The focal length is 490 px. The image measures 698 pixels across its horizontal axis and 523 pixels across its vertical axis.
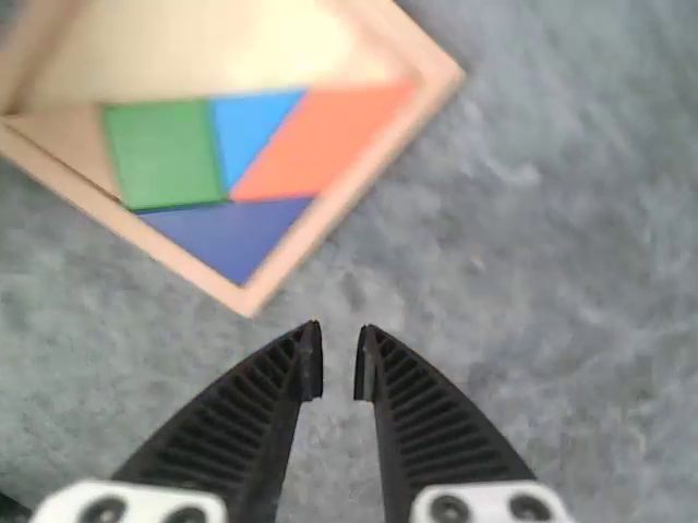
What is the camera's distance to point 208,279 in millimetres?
190

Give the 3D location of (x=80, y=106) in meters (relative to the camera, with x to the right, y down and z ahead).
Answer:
(-0.097, -0.054, 0.172)

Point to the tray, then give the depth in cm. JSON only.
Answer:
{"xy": [436, 76], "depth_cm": 16.9}

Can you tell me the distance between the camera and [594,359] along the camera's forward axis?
21.5 cm

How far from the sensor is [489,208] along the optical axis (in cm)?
19.1

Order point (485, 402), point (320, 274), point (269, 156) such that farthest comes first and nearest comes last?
point (485, 402)
point (320, 274)
point (269, 156)

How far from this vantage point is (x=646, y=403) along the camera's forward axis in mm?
223

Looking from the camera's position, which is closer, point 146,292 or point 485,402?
point 146,292

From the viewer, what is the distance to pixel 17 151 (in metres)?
0.170

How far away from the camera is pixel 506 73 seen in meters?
0.175

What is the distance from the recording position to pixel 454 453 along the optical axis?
0.284 ft

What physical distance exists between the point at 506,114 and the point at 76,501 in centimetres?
16.9

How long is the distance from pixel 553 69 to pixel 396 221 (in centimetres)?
7.7

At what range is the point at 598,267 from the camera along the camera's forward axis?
20.1 centimetres

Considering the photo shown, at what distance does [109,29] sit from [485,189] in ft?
0.468

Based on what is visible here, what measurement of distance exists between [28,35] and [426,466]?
7.04 inches

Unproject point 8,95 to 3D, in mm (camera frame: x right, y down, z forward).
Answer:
(-119, -57, 166)

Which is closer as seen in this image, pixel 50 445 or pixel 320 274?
pixel 320 274
